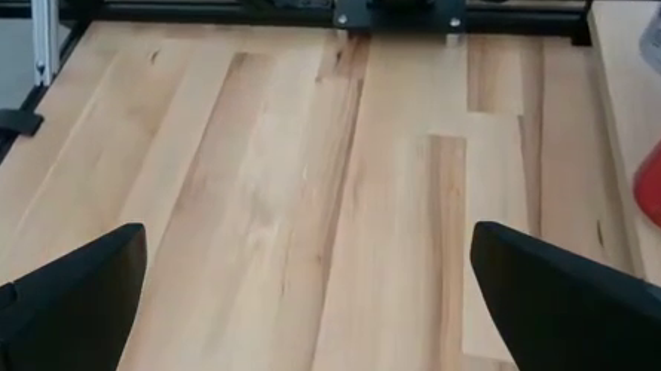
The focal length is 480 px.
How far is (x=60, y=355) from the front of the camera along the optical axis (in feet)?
0.222

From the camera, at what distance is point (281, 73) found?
474mm

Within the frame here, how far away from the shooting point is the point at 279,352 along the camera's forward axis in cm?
33.3

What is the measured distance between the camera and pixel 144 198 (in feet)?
1.325

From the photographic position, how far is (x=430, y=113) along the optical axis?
1.434 feet

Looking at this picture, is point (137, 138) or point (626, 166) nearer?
point (626, 166)

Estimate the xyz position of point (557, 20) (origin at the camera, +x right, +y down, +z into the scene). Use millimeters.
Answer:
(211, -156, 469)

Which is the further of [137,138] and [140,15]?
[140,15]

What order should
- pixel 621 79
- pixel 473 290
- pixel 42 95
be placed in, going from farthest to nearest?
pixel 42 95 > pixel 621 79 > pixel 473 290

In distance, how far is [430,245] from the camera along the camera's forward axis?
370mm

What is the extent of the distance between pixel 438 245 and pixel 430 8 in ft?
0.788

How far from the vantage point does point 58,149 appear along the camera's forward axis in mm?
439

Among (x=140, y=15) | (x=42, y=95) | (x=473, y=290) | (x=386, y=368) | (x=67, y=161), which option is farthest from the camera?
(x=140, y=15)

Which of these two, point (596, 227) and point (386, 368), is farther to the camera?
point (596, 227)

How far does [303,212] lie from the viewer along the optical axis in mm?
389

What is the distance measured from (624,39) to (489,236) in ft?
1.265

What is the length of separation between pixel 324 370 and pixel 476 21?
0.352 metres

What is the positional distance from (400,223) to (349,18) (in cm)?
21.8

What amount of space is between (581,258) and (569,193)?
326 millimetres

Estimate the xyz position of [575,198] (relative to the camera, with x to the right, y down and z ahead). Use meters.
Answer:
(0.182, 0.009, 0.386)

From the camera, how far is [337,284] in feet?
1.173

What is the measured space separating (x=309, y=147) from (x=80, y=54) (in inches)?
11.93

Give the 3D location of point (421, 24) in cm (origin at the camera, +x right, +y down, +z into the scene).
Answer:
(8.5, -15.4, 46.4)
